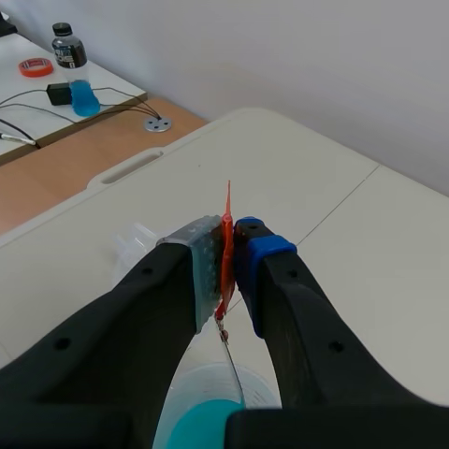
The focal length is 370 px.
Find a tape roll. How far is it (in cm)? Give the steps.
Location: (37, 68)
Edge pixels: (19, 68), (52, 68)
Apparent span = 52 - 19 = 33 px
Actual span: about 10.2 cm
Depth = focal length * actual span / apparent span = 370 * 10.2 / 33 = 114.4 cm
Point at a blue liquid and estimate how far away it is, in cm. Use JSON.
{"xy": [207, 432], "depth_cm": 29.0}
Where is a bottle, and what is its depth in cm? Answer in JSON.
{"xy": [68, 45], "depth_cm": 86.3}
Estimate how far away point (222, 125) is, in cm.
63.0
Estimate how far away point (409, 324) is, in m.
0.402
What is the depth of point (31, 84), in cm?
108.1
